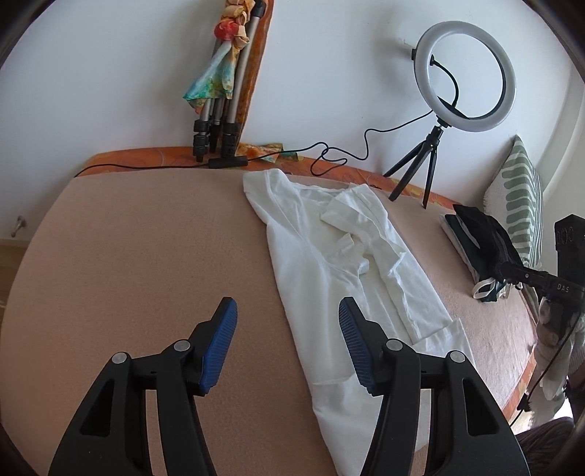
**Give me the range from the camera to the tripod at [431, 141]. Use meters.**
Roughly 0.392 m.

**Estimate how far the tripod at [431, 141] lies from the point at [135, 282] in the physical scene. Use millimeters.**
approx 567 mm

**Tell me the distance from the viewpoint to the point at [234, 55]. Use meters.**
Looks like 0.237 m.

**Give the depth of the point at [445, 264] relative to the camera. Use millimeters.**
That's 352 mm.

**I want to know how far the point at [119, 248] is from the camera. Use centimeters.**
Depth: 20.2 cm.

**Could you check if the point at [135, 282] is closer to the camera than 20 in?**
Yep.

